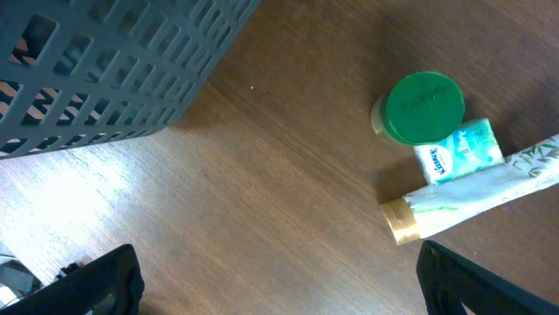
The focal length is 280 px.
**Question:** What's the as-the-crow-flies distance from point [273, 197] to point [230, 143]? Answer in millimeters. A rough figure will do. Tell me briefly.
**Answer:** Approximately 90 mm.

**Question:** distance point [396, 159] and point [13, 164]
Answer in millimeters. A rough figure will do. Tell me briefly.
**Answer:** Close to 544 mm.

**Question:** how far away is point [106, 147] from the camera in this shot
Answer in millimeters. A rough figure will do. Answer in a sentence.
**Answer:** It's roughly 395 mm from the lens.

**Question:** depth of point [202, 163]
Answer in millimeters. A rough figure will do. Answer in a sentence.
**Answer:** It's roughly 375 mm from the lens.

